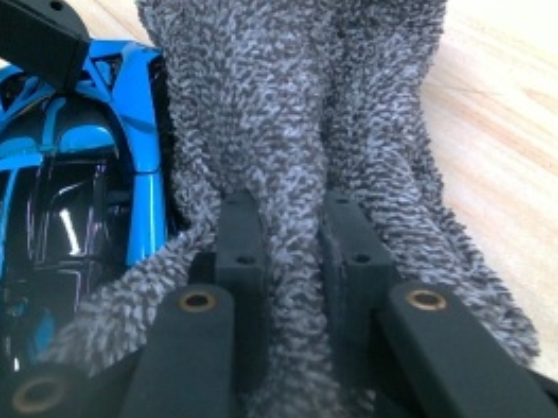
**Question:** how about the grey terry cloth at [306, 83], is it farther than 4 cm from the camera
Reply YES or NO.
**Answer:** YES

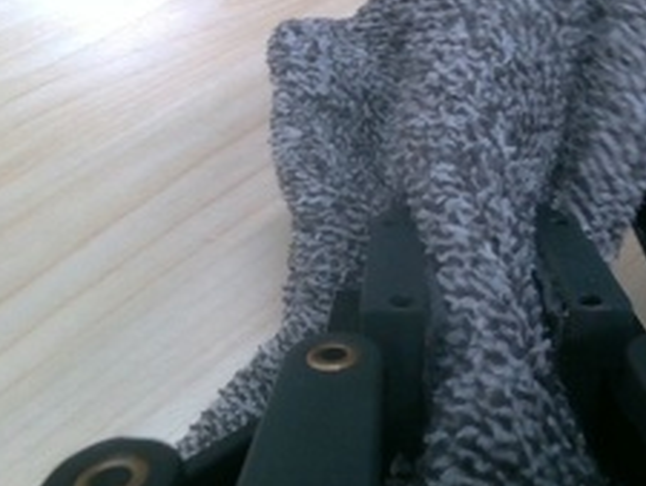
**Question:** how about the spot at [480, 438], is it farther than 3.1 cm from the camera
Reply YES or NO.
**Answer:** YES

